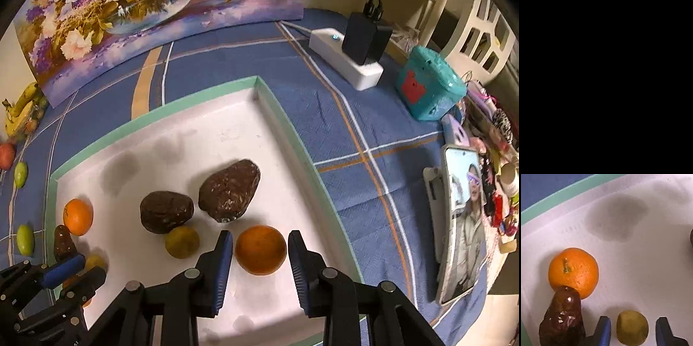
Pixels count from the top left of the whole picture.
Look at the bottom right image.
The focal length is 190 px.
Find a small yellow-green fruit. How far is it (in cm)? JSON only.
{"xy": [632, 328], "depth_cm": 12.3}
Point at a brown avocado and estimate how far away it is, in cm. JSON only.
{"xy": [561, 326], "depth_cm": 10.9}
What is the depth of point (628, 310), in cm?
14.6
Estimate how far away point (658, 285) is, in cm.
15.3
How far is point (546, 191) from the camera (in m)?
0.176
